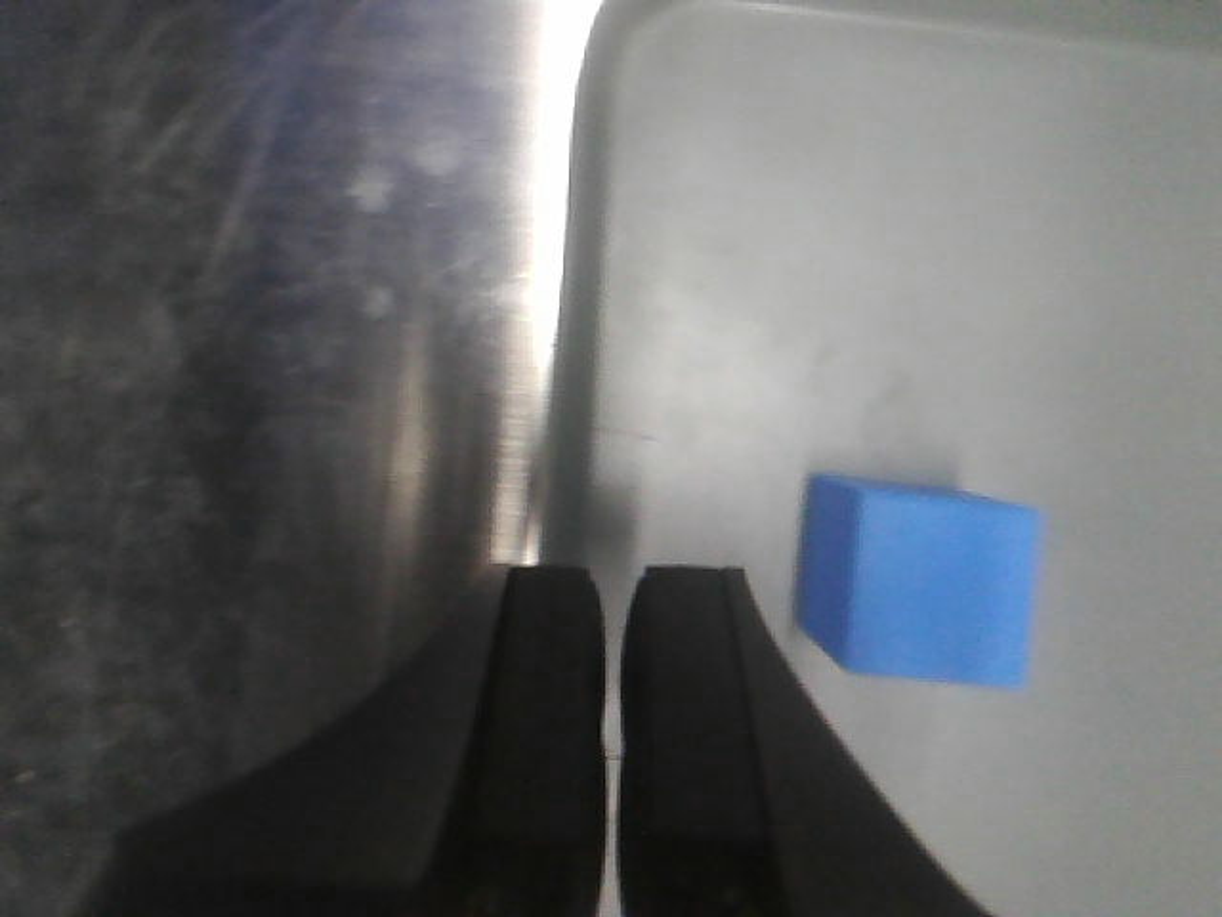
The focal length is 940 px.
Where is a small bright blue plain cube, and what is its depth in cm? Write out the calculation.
Position in the image: (919, 574)
Edge pixels: (801, 569), (1032, 593)
Size in pixels = √((1032 - 801)² + (593 - 569)²) = 232 px
Actual size ≈ 4.4 cm
Depth = focal length · actual size / size in pixels = 940 · 4.4 / 232 = 17.8 cm
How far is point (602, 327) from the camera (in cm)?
20.4
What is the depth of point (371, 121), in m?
0.205
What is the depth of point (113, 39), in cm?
20.1
